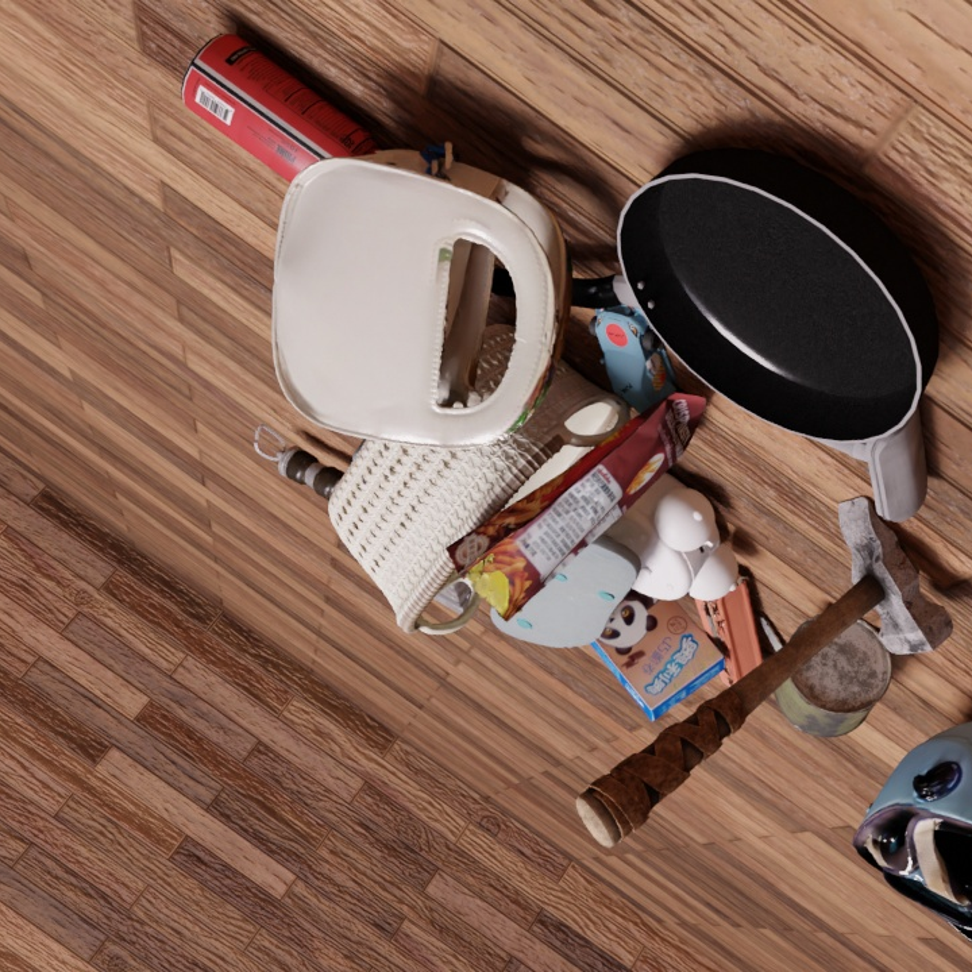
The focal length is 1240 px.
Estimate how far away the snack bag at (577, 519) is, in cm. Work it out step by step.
Opposite edges: (476, 593), (692, 394)
Physical size across the view ≈ 20.7 cm
Size in pixels = √((692 − 476)² + (593 − 394)²) = 294 px
Distance = focal length × physical size / size in pixels = 1240 × 20.7 / 294 = 87.3 cm
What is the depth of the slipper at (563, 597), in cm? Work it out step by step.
Opposite edges: (508, 635), (634, 554)
Physical size across the view ≈ 13.3 cm
Size in pixels = √((634 − 508)² + (635 − 554)²) = 150 px
Distance = focal length × physical size / size in pixels = 1240 × 13.3 / 150 = 109.9 cm
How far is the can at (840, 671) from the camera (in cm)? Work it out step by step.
Opposite edges: (795, 726), (885, 647)
Physical size across the view ≈ 10.4 cm
Size in pixels = √((885 − 795)² + (726 − 647)²) = 120 px
Distance = focal length × physical size / size in pixels = 1240 × 10.4 / 120 = 107.5 cm
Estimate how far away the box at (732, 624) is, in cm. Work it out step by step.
Opposite edges: (742, 576), (728, 684)
Physical size across the view ≈ 10.2 cm
Size in pixels = √((742 − 728)² + (684 − 576)²) = 109 px
Distance = focal length × physical size / size in pixels = 1240 × 10.2 / 109 = 116.0 cm
